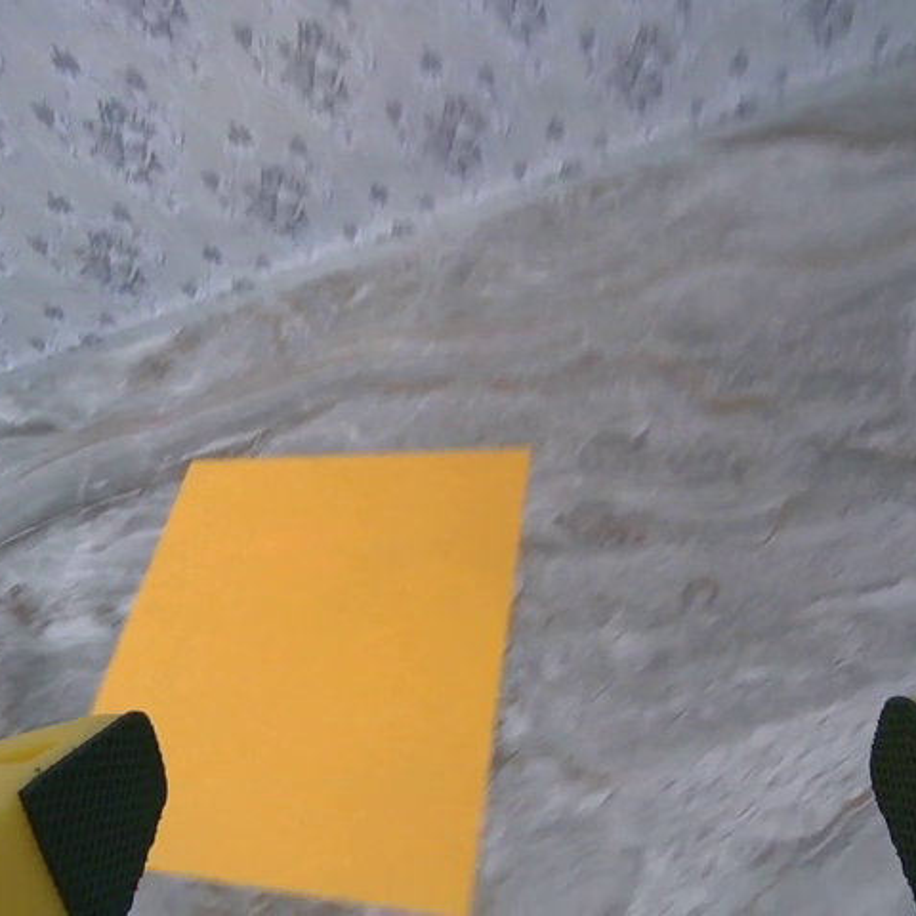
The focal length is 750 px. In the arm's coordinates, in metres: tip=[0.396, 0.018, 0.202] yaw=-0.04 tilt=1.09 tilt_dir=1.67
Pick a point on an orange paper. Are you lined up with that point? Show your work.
Orange paper: at (312, 644)
Spot straight below the gripper: (669, 892)
Error right in the image ≈ -0.139 m
Error up in the image ≈ 0.100 m
Image right, in the arm's axes = (cos(yaw), sin(yaw)) = (cos(-0.04), sin(-0.04)) = (0.999, -0.040)
Image up, in the arm's axes = (-sin(yaw), cos(yaw)) = (0.040, 0.999)
Move = error right × image right + error up × image up = -0.139 × (0.999, -0.040) + 0.100 × (0.040, 0.999) = (-0.135, 0.105) m
New position = tip + move = (0.396, 0.018) + (-0.135, 0.105) = (0.261, 0.123) m
Length of the move = √((-0.135)² + 0.105²) = 0.171 m
Lined up (within 0.02 m)? 0.171 ≥ 0.02, so no
